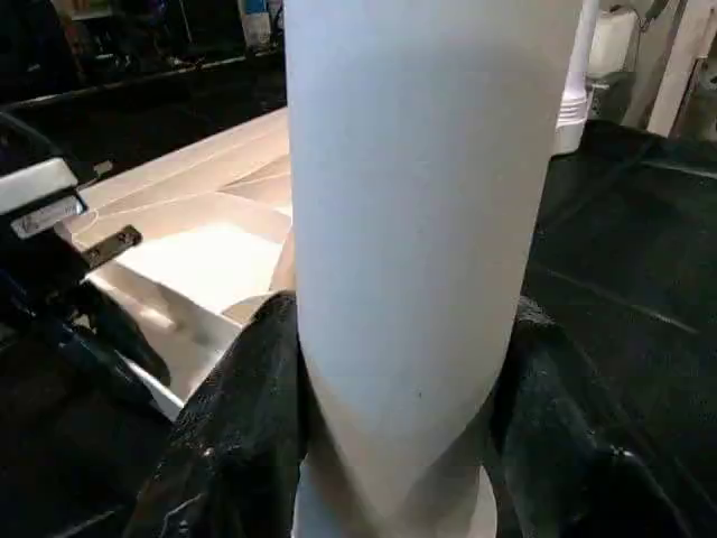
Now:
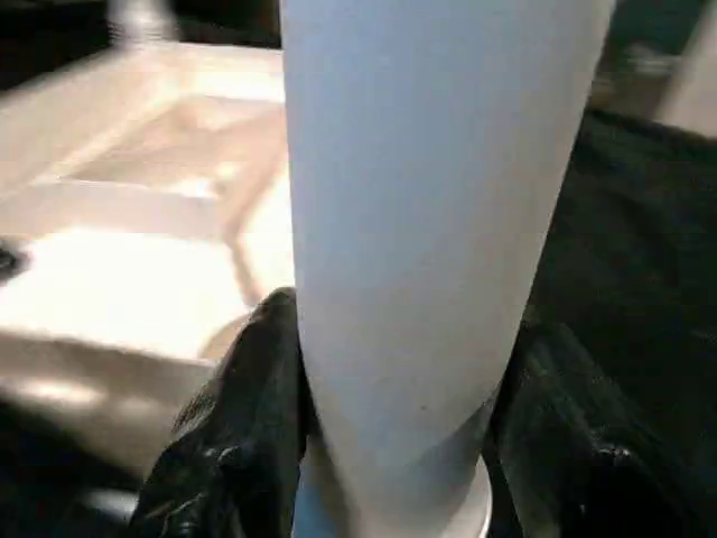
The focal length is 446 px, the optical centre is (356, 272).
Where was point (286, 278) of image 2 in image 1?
hidden
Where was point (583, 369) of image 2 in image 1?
on the gripper
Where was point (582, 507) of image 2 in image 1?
on the gripper
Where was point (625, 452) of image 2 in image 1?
on the gripper
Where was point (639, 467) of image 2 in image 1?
on the gripper
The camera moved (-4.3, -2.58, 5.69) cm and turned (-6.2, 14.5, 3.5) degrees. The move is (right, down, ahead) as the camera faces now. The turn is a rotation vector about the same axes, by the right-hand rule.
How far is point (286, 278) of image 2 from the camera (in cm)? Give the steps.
In image 1: hidden, so can't triangulate
Depth by eye: about 22.8 cm
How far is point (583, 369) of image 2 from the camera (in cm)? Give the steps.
In image 1: it moves with the camera, so can't triangulate
Depth by eye: about 6.3 cm
